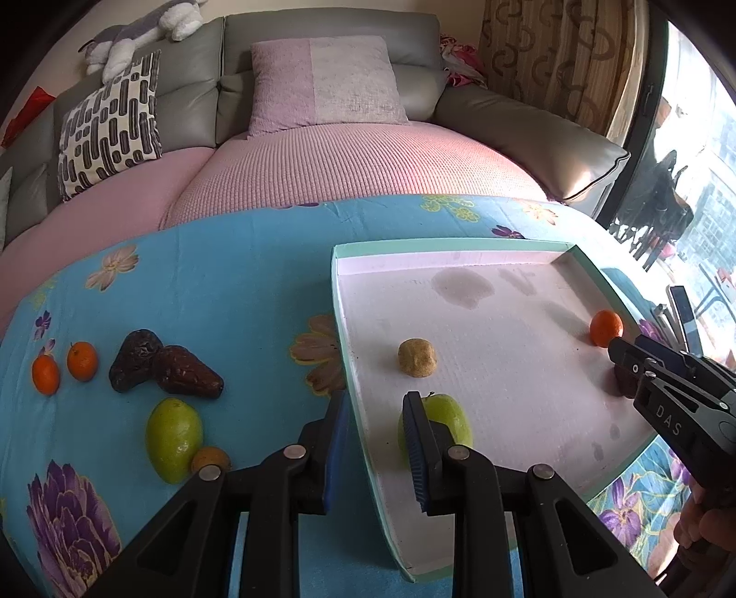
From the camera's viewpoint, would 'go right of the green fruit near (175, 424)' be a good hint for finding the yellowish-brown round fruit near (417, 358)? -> yes
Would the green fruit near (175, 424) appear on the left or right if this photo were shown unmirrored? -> left
